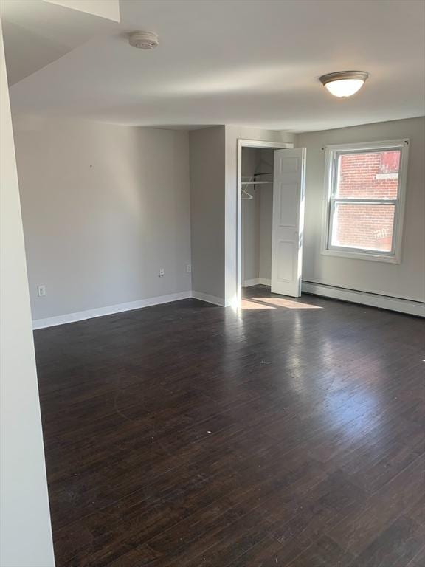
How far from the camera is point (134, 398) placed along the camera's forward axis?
3.29 metres

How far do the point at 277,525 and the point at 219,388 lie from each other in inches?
56.8

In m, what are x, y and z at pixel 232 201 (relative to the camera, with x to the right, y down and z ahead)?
(0.27, -1.10, 5.63)

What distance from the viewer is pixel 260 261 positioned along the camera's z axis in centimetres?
715

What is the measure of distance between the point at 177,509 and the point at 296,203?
474cm

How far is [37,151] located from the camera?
4645mm

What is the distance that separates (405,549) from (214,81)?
303cm

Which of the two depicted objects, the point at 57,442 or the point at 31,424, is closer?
the point at 31,424

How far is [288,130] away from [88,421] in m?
4.75

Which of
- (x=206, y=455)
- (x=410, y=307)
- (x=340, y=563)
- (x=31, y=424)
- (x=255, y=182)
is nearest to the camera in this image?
(x=31, y=424)

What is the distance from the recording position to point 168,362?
13.0ft

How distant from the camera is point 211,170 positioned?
5656 millimetres

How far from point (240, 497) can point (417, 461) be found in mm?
1103

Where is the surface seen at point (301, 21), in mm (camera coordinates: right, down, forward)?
(423, -1243, 2002)

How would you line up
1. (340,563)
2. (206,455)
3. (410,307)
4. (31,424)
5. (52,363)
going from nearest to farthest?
(31,424) < (340,563) < (206,455) < (52,363) < (410,307)

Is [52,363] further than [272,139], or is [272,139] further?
[272,139]

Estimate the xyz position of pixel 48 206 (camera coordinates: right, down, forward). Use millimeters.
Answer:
(-1874, -880, 4809)

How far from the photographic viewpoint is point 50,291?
4957 millimetres

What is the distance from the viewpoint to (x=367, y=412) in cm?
304

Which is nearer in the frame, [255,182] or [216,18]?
[216,18]

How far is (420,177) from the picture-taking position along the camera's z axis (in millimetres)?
5004

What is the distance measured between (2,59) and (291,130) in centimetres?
537

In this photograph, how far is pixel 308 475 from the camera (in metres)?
2.38
